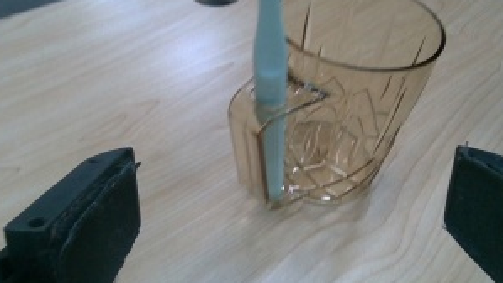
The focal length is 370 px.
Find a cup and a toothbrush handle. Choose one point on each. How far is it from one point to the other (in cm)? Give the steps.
Cup: pixel (365, 100), depth ≈ 15.0 cm
Toothbrush handle: pixel (271, 68), depth ≈ 12.9 cm
Difference in the image plane ≈ 4.1 cm
Depth difference = 15.0 - 12.9 = 2.1 cm
Distance = sqrt(difference in the image plane^2 + depth difference^2) = sqrt(4.1^2 + 2.1^2) = 4.6 cm
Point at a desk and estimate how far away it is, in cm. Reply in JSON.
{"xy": [64, 93], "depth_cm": 27.3}
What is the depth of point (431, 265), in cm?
19.4
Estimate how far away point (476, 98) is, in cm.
28.5
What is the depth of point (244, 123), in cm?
14.8
